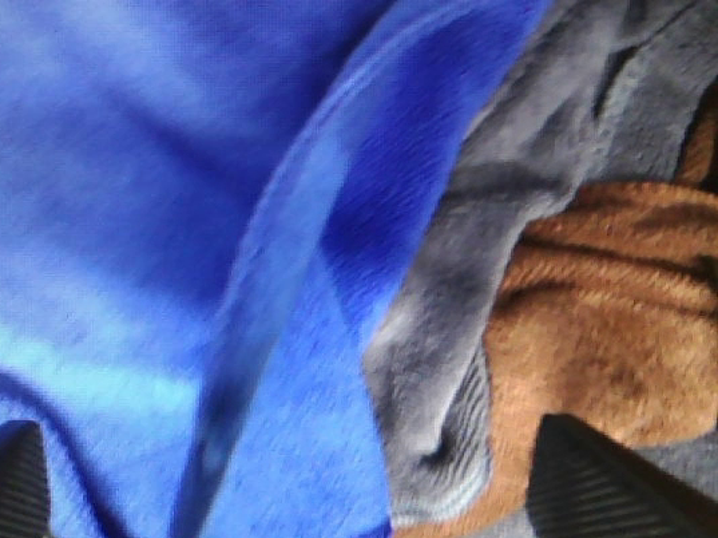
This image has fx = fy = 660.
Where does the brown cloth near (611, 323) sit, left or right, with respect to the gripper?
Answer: right
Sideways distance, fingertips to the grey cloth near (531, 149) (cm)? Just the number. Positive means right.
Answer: 5.7
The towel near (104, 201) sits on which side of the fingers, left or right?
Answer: left
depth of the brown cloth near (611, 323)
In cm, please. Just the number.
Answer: 15.4
